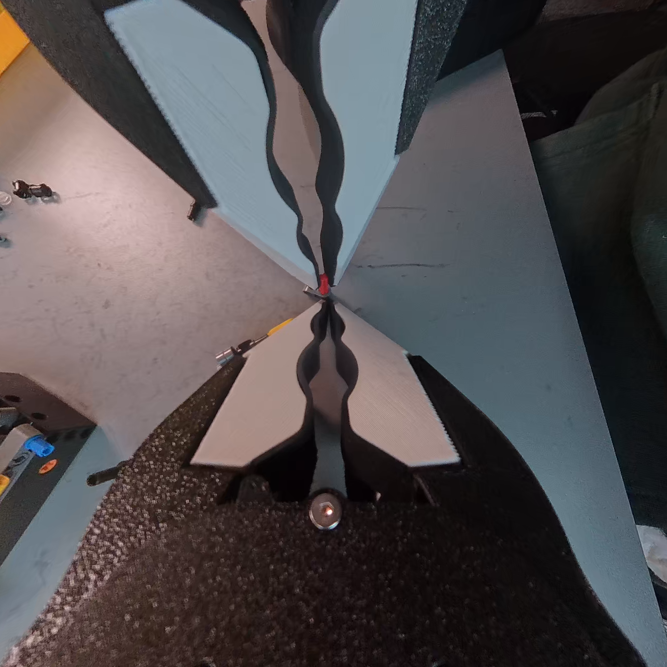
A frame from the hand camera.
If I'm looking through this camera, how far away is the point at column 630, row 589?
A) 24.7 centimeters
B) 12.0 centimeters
B)
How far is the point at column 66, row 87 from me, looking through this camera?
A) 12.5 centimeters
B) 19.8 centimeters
B)
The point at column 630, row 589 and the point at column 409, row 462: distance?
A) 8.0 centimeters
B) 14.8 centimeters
B)
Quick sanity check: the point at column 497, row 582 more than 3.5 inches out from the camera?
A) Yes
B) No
B)
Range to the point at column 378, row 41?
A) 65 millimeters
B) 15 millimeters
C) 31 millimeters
A)
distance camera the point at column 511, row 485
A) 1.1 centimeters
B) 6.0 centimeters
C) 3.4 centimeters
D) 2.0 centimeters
B)
